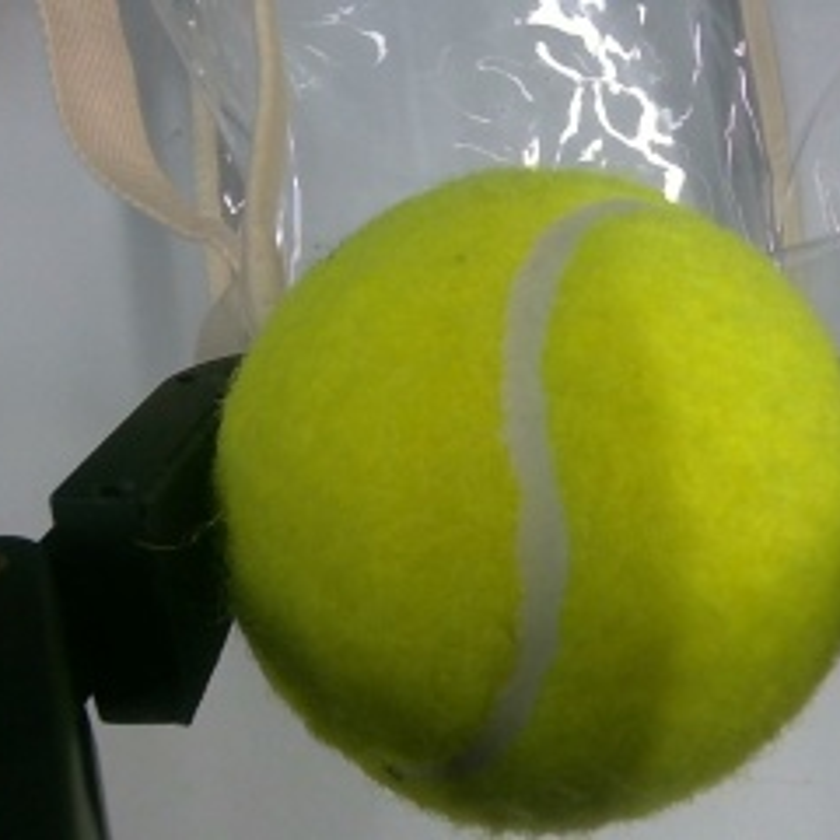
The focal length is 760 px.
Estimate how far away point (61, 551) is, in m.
0.072
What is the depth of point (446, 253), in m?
0.073
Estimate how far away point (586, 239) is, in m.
0.073
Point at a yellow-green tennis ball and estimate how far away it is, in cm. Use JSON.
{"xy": [544, 474], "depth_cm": 6.2}
